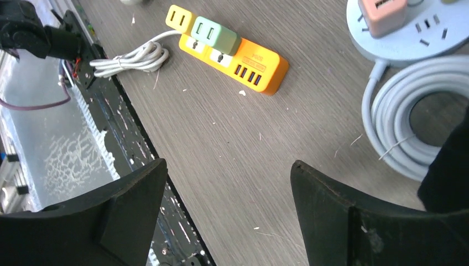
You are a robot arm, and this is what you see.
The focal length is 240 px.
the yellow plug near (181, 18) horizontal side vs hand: left
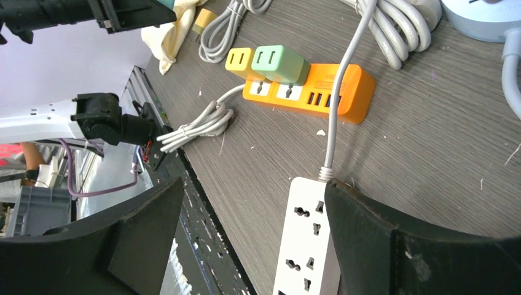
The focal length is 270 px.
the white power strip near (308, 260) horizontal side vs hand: right
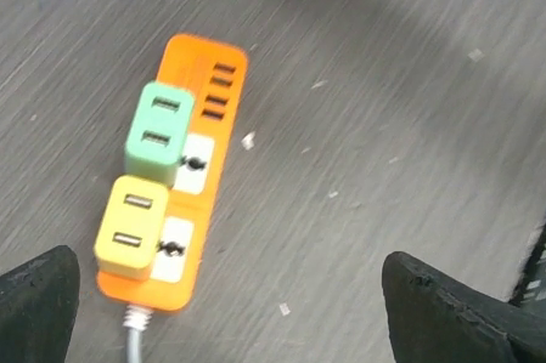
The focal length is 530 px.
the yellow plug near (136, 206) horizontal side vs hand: left
